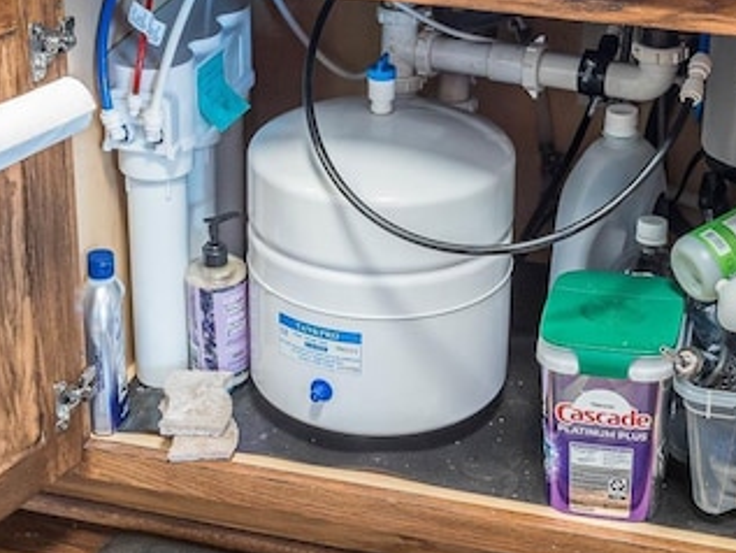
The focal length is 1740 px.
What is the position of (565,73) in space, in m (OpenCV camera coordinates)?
(0.19, -0.20, 1.68)

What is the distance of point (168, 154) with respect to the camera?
1680 mm

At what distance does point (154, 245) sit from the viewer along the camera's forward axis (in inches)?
68.4

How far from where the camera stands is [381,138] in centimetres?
168

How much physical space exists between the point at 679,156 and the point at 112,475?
27.5 inches

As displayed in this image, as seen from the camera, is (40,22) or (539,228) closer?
(40,22)

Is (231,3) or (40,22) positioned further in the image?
(231,3)

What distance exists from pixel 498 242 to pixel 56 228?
1.37ft

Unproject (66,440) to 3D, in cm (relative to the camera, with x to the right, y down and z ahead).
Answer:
(-28, 15, 165)

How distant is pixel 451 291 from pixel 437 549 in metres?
0.24

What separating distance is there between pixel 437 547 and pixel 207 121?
472 mm

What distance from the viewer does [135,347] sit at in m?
1.80

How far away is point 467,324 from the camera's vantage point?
5.50 feet

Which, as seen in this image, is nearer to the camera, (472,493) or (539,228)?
(472,493)

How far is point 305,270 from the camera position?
1643 mm

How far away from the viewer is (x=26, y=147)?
52.5 inches

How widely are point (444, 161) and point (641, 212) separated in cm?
25

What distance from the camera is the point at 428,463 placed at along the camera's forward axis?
1661 millimetres

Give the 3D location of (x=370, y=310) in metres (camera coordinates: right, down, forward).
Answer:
(0.00, 0.03, 1.64)

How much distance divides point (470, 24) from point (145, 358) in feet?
1.56

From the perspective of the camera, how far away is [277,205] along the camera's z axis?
5.41 feet
